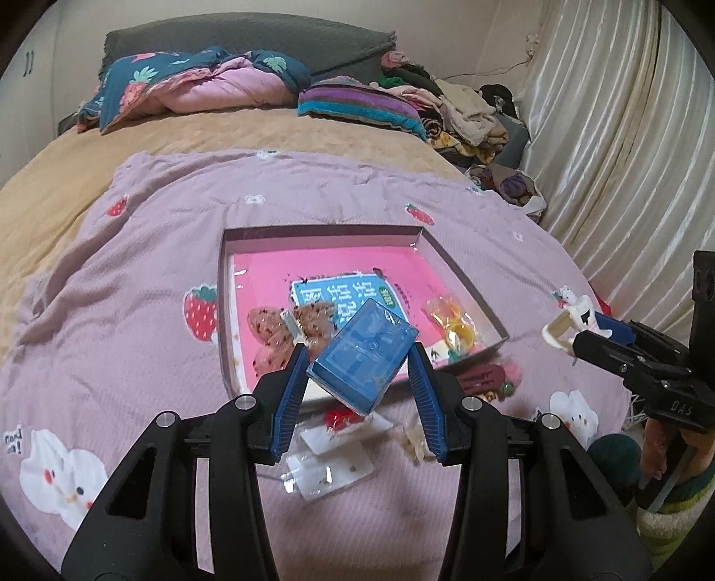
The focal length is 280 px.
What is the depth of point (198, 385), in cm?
20.4
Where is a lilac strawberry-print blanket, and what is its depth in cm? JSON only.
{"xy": [123, 295], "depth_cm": 23.1}
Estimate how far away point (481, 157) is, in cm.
163.8
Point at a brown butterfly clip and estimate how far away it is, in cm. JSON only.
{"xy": [276, 327], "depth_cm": 24.3}
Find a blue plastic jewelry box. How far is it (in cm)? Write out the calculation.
Position in the image: (358, 364)
Edge pixels: (337, 334), (394, 377)
Size in pixels = √((394 - 337)² + (377 - 334)²) = 71 px
True size ≈ 2.9 cm
Distance = focal length × true size / size in pixels = 280 × 2.9 / 71 = 11.4 cm
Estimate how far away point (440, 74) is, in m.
1.709
